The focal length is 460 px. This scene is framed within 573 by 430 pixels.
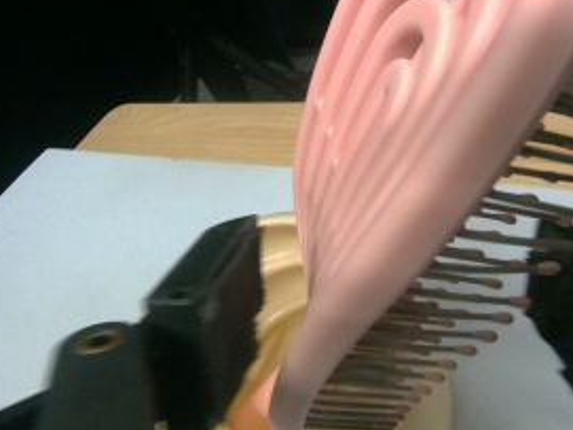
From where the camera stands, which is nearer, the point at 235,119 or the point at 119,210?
the point at 119,210

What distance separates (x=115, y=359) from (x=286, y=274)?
130 mm

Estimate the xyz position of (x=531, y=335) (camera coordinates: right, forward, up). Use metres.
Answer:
(0.113, 0.197, -0.056)

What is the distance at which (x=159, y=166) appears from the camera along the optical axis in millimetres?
423

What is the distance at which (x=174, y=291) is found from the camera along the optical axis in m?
0.075

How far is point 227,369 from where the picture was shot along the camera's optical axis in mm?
79

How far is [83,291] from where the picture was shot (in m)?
0.353

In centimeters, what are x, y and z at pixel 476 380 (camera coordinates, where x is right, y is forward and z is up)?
(8.6, 19.5, -7.4)

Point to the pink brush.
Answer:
(430, 174)

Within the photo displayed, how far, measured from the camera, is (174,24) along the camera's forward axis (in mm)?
1361

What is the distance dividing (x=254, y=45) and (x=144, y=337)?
158.1cm

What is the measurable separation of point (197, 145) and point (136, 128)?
0.110m

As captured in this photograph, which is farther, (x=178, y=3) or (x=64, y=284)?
(x=178, y=3)

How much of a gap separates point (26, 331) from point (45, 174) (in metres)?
0.200

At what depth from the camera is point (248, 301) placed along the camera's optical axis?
0.092m

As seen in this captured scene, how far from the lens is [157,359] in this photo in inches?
2.90

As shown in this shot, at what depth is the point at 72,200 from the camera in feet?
1.458

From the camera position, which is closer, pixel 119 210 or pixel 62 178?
pixel 119 210
